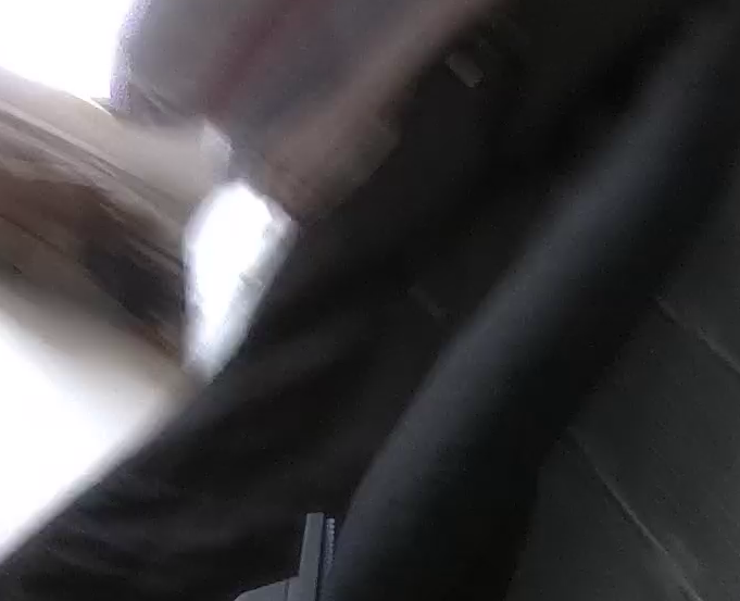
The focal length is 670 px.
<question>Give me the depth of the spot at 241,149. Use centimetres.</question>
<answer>about 117.4 cm</answer>
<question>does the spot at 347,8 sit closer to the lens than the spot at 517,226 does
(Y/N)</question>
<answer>N</answer>
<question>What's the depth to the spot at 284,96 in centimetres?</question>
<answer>about 107.3 cm</answer>
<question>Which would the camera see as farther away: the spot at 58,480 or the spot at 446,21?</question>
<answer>the spot at 58,480</answer>
